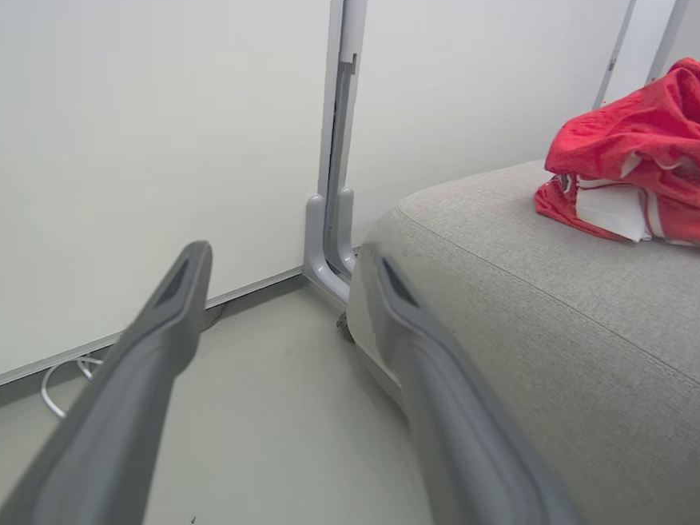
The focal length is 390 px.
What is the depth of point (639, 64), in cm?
115.8
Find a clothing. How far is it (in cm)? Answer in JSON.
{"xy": [658, 157], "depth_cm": 33.7}
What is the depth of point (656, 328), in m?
0.307
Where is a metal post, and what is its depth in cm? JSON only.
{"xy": [339, 109], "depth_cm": 73.3}
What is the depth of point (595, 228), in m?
0.404
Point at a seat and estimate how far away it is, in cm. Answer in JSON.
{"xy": [586, 334], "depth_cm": 32.9}
